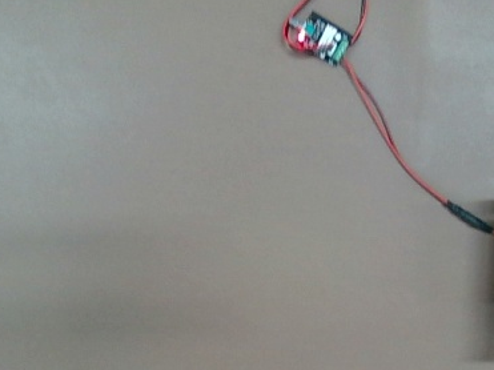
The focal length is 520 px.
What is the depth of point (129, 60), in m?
0.539
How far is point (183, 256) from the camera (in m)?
0.582
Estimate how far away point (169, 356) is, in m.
0.607
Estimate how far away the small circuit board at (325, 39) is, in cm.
52.0
